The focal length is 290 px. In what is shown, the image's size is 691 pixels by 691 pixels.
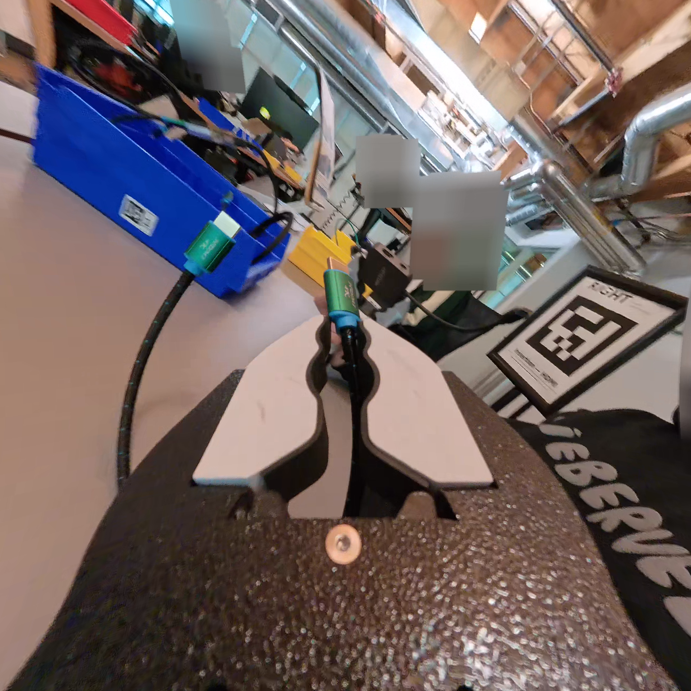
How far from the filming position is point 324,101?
3.662 ft

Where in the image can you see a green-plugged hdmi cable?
(341, 299)

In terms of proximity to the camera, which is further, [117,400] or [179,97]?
[179,97]

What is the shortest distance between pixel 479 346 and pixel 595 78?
9.285 feet

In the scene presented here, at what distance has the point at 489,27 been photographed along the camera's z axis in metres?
3.12

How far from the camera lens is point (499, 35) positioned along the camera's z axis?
10.197ft

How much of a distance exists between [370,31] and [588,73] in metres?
3.78

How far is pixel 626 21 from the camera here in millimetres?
2318

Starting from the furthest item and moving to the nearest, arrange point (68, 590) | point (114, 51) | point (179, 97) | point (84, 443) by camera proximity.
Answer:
1. point (179, 97)
2. point (114, 51)
3. point (84, 443)
4. point (68, 590)

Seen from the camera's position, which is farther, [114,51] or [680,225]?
[680,225]

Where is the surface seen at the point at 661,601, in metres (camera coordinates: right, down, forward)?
(0.238, 0.193, 0.218)

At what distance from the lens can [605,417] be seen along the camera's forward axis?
0.40 m

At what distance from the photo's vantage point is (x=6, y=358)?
0.18m

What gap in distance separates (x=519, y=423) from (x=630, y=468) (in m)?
0.13

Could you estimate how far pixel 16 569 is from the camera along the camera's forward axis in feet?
0.42

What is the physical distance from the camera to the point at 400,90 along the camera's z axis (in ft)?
15.74

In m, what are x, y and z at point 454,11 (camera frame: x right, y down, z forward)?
(1.178, -3.600, 3.127)

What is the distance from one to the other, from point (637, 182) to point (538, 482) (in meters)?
3.77
